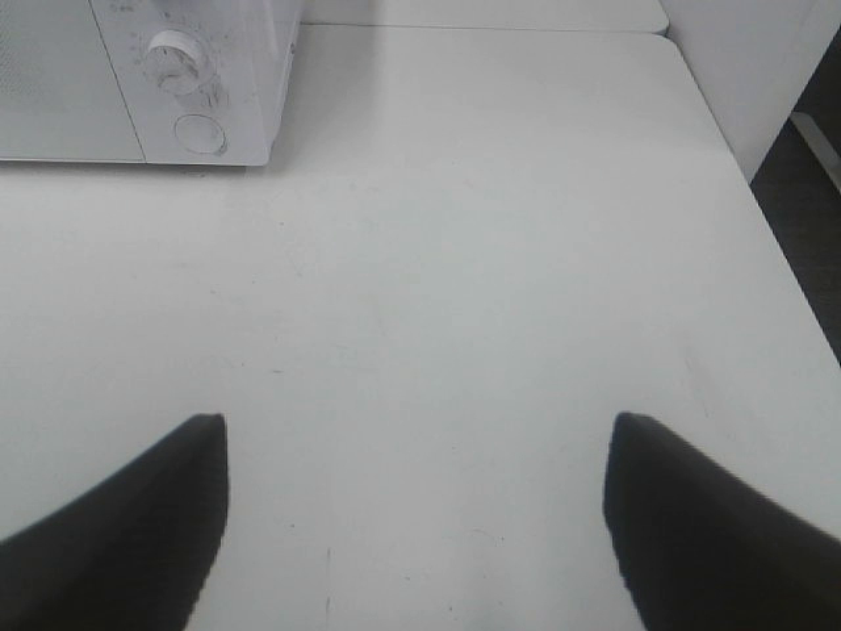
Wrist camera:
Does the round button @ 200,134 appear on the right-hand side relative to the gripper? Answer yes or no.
no
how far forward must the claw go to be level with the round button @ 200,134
around 39.9 centimetres
